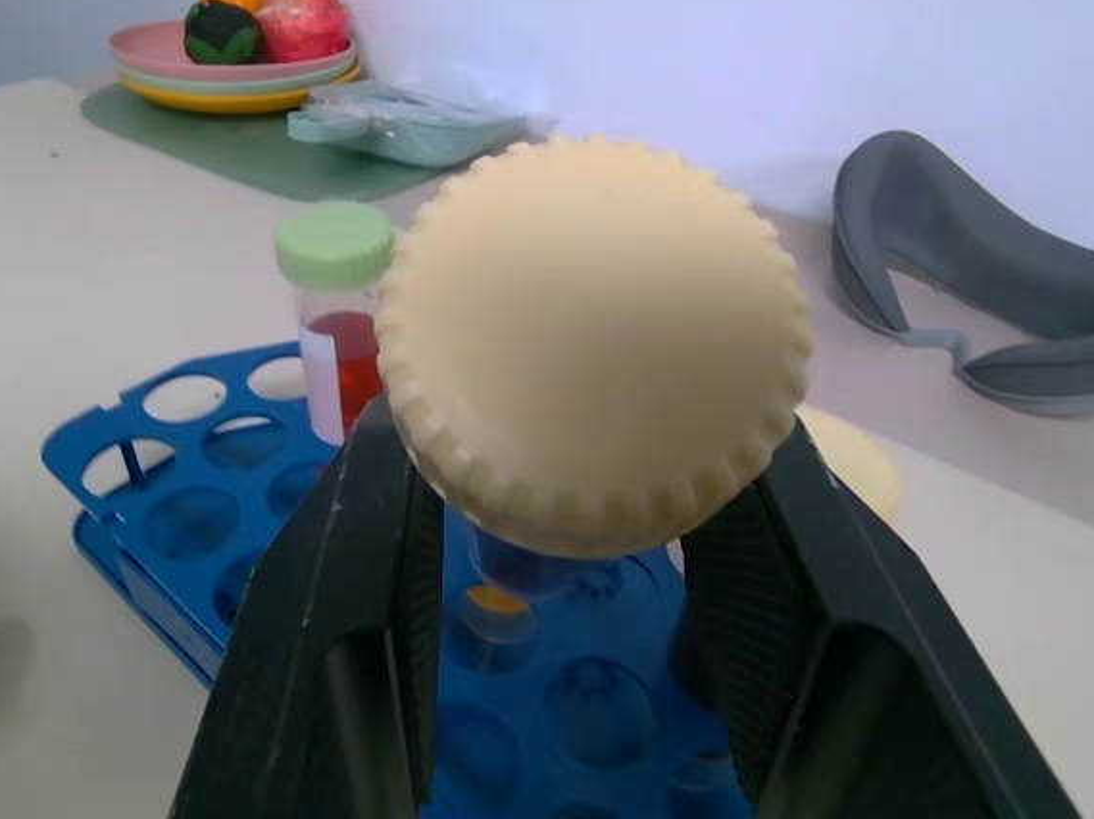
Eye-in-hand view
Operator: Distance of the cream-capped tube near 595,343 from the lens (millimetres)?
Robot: 63 millimetres
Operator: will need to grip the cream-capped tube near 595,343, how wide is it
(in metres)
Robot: 0.037 metres
